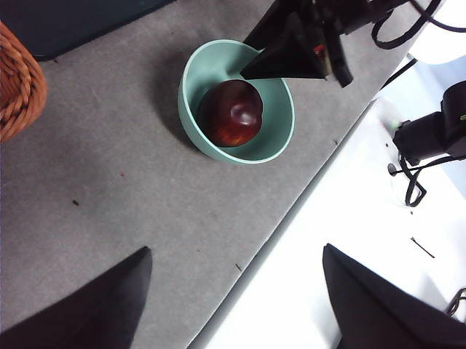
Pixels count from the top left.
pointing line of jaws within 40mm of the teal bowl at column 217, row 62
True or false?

false

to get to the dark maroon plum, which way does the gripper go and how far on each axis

10mm left, then 14mm up, then 189mm forward

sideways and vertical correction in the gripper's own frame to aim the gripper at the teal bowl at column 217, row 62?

22mm left, then 61mm up

